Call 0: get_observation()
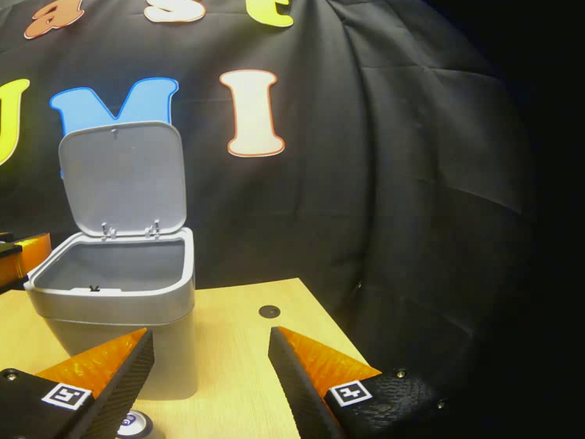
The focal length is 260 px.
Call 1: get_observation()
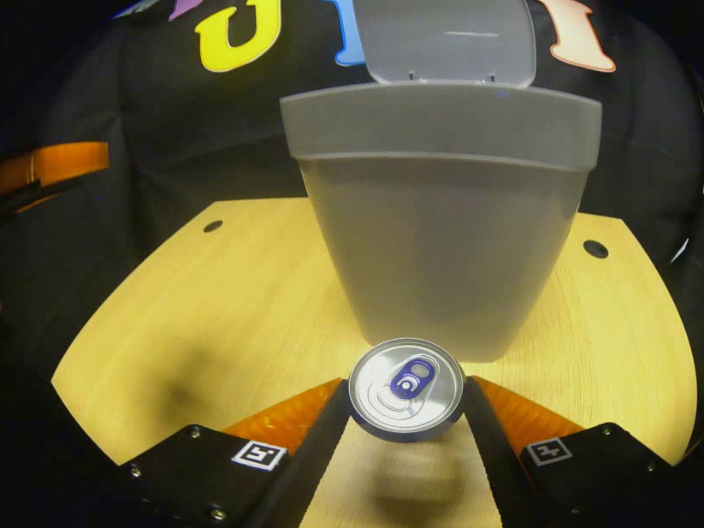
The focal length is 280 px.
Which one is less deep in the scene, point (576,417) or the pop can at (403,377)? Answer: pop can at (403,377)
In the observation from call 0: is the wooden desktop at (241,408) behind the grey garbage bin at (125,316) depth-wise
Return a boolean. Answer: True
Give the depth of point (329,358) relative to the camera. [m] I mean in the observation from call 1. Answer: 0.298
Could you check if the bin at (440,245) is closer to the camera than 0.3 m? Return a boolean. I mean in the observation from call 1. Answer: True
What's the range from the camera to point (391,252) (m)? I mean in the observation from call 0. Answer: 0.739
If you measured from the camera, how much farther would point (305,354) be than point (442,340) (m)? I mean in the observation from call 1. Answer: 0.070
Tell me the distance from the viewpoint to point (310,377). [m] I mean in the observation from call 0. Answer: 0.088
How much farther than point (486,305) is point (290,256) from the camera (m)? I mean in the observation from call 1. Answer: 0.278
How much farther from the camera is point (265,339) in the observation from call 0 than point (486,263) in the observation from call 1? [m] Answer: 0.328
